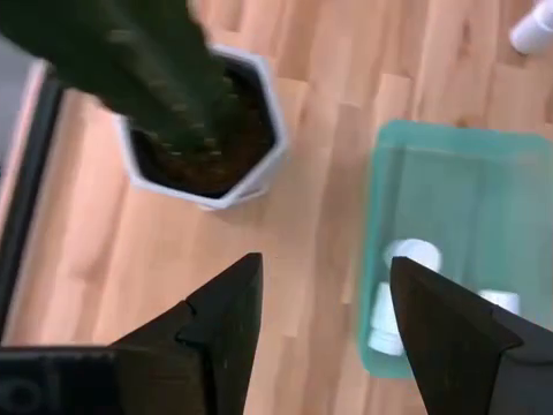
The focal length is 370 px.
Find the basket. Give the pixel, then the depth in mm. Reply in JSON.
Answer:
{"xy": [463, 183], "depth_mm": 433}

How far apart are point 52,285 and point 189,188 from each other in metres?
0.24

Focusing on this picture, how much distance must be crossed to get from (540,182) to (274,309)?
1.156ft

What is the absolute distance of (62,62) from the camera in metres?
0.15

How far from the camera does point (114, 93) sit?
0.18m

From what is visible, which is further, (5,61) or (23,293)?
(5,61)

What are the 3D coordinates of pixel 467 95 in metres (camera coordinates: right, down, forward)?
(0.235, -0.138, 0.444)

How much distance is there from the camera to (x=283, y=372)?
0.42m

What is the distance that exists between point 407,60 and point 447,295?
1.451 ft

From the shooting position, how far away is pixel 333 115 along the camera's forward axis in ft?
1.46

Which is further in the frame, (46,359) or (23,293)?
(23,293)

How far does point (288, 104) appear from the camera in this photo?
0.45 metres

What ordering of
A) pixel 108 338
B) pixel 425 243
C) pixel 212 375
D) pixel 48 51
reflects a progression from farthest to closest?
pixel 108 338
pixel 425 243
pixel 48 51
pixel 212 375

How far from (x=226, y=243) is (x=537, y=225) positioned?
370mm

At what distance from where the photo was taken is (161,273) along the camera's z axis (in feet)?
1.41

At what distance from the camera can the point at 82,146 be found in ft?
1.47

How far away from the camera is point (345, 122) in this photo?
44.4 centimetres

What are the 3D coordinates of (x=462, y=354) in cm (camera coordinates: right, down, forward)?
(3.4, 2.7, 6.6)
